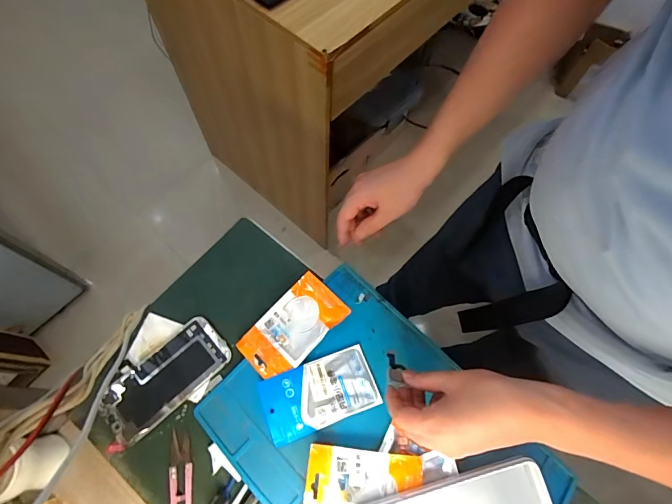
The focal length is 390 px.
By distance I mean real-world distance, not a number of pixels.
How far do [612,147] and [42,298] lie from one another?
1365 mm

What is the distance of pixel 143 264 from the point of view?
56.27 inches

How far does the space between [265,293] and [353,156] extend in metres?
0.875

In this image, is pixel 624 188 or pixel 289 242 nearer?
pixel 624 188

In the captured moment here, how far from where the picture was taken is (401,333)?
470 millimetres

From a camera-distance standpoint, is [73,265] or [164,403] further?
[73,265]

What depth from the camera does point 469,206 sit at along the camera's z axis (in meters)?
0.637

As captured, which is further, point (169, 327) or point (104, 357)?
point (169, 327)

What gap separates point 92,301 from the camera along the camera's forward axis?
1.306 metres

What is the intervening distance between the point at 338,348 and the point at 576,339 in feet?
0.847

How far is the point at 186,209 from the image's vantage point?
1.522m

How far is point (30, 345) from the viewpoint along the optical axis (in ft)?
3.681

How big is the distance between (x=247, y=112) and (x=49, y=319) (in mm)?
872

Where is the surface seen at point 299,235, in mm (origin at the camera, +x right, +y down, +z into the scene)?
(-128, -58, 1354)

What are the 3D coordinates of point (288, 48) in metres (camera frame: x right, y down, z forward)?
(-0.084, -0.361, 0.688)

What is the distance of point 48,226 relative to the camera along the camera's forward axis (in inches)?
47.98

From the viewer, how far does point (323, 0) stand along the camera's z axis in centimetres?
66.5

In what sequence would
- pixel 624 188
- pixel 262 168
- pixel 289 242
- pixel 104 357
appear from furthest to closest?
pixel 289 242 > pixel 262 168 > pixel 104 357 > pixel 624 188

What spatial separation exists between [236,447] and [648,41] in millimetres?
506

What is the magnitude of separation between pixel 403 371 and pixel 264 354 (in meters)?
0.158

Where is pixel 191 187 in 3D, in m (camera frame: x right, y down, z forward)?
(-0.576, -0.257, 1.547)

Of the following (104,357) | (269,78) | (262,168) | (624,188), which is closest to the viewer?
(624,188)

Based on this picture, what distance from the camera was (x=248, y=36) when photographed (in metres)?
0.753
